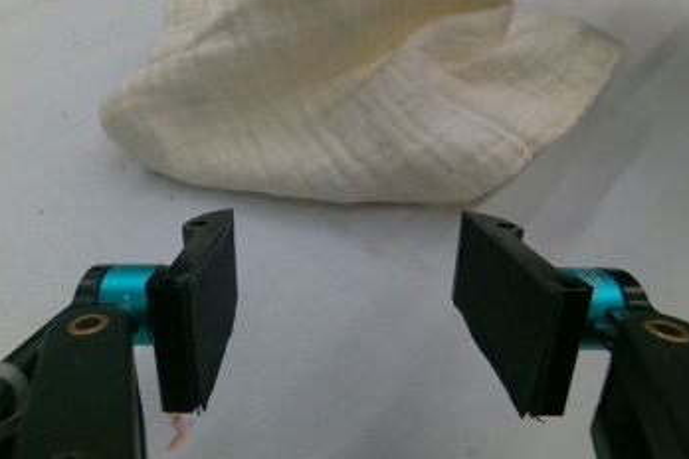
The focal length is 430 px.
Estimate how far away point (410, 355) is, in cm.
14.4
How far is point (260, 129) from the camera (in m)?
0.186
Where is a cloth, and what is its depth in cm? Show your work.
Position in the image: (323, 91)
Edges: (113, 92), (596, 92)
Size in the image = 596 − 113 = 483 px
Actual size ≈ 22.0 cm
Distance = focal length × actual size / size in the image = 430 × 22.0 / 483 = 19.6 cm
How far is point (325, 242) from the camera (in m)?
0.173
